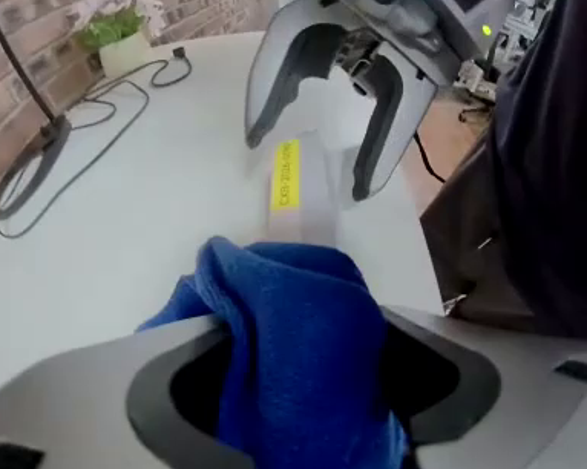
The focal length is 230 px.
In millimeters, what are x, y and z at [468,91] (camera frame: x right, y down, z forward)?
(1655, -1298, 1557)

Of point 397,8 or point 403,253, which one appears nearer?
point 397,8

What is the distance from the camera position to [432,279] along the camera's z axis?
14.0 centimetres

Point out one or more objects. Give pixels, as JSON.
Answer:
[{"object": "blue cloth", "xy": [302, 359]}]

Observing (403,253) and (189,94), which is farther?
(189,94)

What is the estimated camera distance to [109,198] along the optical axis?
202 mm

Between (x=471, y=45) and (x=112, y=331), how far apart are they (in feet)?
0.97

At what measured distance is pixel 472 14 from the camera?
0.07 metres

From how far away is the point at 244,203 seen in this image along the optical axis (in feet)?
0.61

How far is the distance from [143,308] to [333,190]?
0.552ft

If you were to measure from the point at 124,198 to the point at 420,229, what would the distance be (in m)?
0.27

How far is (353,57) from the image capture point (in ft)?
0.45

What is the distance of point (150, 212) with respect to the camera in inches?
7.45

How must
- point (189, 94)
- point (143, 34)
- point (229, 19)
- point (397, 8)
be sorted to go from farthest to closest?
point (229, 19), point (143, 34), point (189, 94), point (397, 8)

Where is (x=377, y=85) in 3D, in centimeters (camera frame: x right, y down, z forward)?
(5.8, -10.2, 13.1)

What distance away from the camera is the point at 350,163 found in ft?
0.65

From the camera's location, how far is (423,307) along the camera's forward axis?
0.13m

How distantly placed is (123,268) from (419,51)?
10.36 inches
